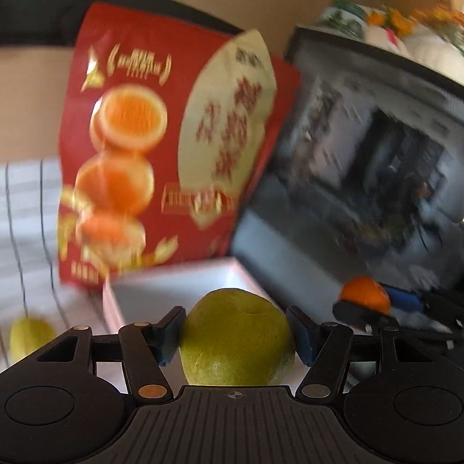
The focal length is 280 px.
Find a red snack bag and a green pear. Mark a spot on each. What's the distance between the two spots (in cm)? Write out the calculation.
Red snack bag: at (174, 114), depth ≈ 25.5 cm
Green pear: at (236, 339), depth ≈ 10.5 cm
Difference in the image plane ≈ 18.0 cm
Depth difference = 25.5 - 10.5 = 15.0 cm
Total distance = √(difference in the image plane² + depth difference²) = √(18.0² + 15.0²) = 23.4 cm
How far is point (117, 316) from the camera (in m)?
0.27
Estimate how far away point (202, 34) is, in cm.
23.1
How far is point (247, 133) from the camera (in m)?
0.32
